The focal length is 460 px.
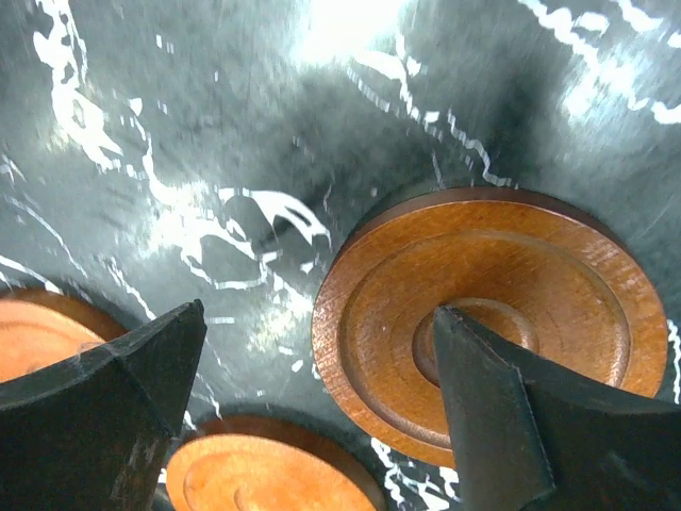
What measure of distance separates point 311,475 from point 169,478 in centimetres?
7.4

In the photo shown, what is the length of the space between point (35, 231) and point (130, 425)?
0.399ft

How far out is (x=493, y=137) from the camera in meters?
0.126

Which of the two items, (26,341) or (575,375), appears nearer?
(575,375)

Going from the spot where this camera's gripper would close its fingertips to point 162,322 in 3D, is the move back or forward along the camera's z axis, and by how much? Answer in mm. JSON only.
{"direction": "back", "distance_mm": 27}

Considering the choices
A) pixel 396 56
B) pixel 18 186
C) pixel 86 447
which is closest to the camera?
pixel 86 447

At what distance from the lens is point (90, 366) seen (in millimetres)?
91

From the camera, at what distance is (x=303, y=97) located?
0.434 ft

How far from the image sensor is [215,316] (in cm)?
18.0

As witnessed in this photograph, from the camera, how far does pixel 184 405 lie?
13.1cm

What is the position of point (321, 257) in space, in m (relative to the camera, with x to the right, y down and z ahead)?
(-0.006, 0.001, 0.156)

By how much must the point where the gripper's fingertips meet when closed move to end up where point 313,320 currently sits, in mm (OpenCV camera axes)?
(-1, 3, 4)

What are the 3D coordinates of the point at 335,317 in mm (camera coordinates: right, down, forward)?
(-2, 20, 151)

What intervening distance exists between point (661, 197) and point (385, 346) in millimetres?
91

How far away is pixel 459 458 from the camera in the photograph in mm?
118

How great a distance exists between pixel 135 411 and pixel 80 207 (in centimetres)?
10.1

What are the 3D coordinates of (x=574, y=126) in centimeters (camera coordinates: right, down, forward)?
(6.1, -3.4, 12.0)

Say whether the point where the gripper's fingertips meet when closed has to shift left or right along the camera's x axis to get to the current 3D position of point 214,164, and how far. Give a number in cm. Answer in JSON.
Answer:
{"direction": "left", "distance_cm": 3.2}

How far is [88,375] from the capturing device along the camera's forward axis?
0.085 metres

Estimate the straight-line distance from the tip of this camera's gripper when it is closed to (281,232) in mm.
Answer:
30

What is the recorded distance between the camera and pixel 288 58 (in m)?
0.128

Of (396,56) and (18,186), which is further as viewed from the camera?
(18,186)

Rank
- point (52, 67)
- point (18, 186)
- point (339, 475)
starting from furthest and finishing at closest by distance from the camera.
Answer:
point (339, 475)
point (18, 186)
point (52, 67)

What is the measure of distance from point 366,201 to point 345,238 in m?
0.015

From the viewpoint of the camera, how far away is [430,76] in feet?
0.401

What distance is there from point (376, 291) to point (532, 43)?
80 mm

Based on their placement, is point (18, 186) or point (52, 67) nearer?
point (52, 67)
